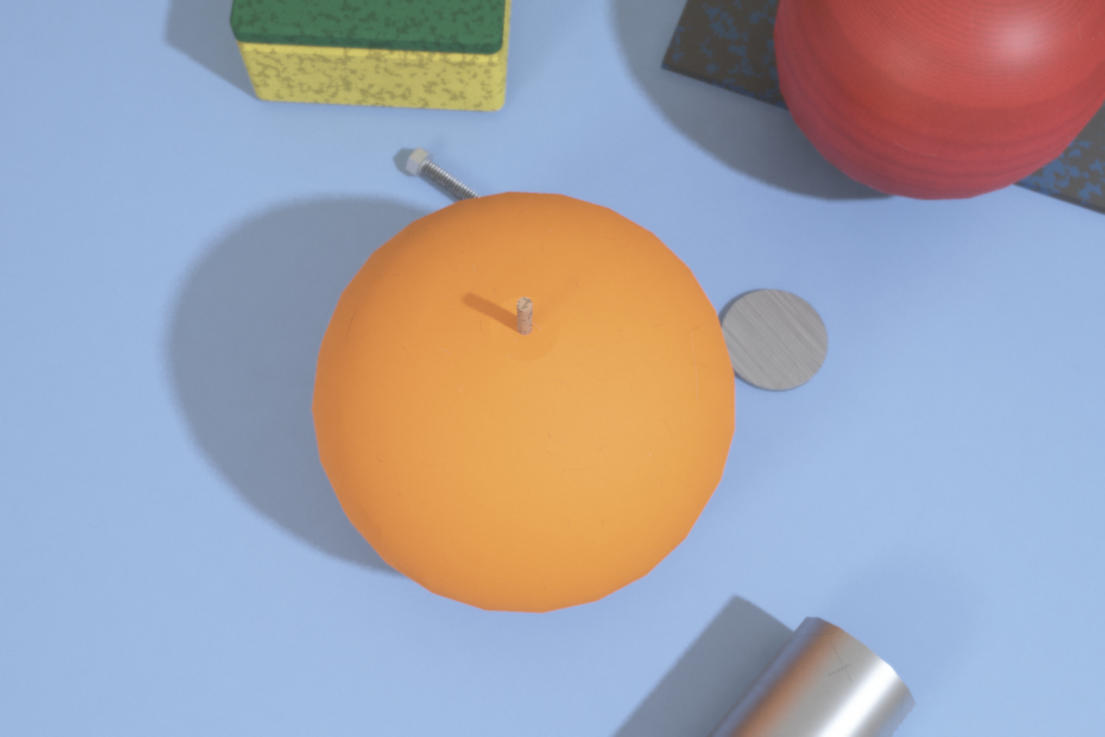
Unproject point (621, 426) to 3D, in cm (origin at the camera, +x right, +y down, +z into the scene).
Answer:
(1.2, 1.0, 20.0)

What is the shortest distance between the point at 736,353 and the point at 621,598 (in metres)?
0.062

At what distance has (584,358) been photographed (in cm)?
20.0

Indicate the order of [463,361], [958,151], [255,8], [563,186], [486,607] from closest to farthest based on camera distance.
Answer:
1. [463,361]
2. [486,607]
3. [958,151]
4. [255,8]
5. [563,186]

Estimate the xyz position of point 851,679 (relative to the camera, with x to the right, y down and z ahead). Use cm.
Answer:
(5.7, 5.9, 22.9)

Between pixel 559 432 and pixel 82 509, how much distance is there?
12.5 cm

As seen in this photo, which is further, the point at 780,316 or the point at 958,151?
the point at 780,316

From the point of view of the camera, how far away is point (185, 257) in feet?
0.937

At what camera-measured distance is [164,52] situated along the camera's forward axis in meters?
0.305

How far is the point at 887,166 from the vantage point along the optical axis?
0.843 feet

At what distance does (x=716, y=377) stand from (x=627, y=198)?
0.089 m

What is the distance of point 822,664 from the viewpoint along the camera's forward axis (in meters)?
0.232

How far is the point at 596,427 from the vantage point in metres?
0.199

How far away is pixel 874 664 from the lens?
0.230m

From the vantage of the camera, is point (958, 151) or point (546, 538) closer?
point (546, 538)

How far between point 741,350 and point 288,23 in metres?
0.127

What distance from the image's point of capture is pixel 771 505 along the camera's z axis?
268mm
